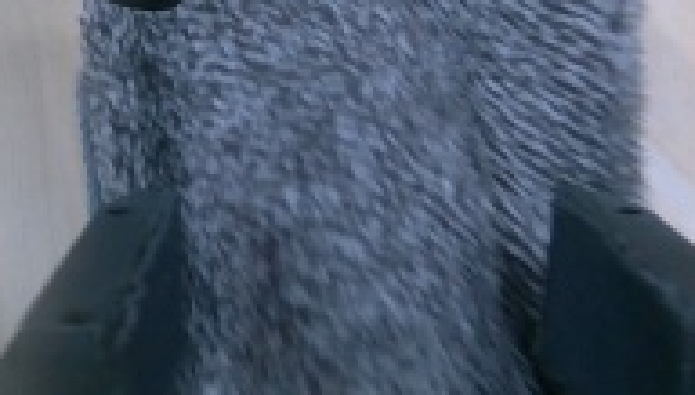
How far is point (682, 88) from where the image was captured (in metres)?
0.155

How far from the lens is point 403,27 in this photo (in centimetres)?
13.7

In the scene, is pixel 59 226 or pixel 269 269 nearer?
pixel 269 269

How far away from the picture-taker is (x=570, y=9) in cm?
12.8

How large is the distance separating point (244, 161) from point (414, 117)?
2.8 cm

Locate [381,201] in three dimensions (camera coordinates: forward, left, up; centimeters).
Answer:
(11.9, -0.5, -0.1)

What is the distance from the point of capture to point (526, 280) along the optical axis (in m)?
0.111

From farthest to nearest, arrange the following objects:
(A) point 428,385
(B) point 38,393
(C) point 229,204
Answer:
(C) point 229,204, (A) point 428,385, (B) point 38,393

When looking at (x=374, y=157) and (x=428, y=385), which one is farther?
(x=374, y=157)

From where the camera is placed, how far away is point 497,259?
0.112 meters

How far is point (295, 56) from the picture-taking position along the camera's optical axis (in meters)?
0.136

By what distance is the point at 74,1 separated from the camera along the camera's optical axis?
17.2 cm

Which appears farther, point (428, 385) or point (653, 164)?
point (653, 164)

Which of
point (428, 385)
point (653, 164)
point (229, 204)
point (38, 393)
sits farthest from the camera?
point (653, 164)

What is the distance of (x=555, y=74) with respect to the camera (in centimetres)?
12.4

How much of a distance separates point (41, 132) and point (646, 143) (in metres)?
0.119

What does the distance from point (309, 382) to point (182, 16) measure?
0.232 ft

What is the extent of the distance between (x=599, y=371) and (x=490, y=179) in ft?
0.130

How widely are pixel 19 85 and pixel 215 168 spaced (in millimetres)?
65

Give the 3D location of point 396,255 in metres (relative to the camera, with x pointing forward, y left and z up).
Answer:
(0.114, -0.007, -0.008)

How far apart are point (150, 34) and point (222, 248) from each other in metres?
0.045

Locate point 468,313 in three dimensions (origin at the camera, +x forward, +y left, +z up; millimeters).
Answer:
(108, -16, -16)

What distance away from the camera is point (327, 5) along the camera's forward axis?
141 mm
